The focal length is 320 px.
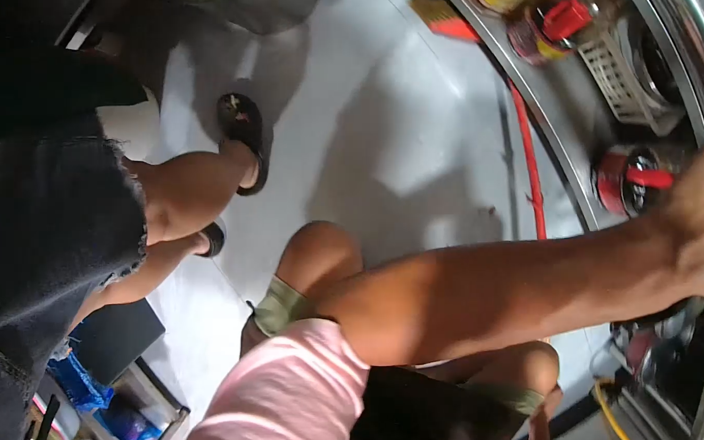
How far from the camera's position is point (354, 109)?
717 millimetres

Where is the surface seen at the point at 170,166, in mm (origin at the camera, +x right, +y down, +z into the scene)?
(-264, -75, 403)

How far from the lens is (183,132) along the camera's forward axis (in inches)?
29.91

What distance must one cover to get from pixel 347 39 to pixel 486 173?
47.2 cm

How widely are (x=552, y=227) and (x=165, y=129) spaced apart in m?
1.072

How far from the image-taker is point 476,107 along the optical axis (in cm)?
69.5

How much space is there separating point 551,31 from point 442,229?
519mm

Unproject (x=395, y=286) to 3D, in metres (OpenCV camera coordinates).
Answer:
(0.027, 0.041, 0.193)

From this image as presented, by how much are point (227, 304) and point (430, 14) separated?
0.919 meters

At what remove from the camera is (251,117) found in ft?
2.276

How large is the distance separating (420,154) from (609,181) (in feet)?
1.435

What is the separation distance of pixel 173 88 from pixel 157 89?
5.1 centimetres

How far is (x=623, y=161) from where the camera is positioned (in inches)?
15.86

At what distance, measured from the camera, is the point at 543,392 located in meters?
0.390

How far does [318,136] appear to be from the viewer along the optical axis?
72.8cm

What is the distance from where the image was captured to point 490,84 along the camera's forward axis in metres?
0.671

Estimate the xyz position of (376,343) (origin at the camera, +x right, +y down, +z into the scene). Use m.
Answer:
(0.016, 0.079, 0.193)

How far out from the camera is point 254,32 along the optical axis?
666mm
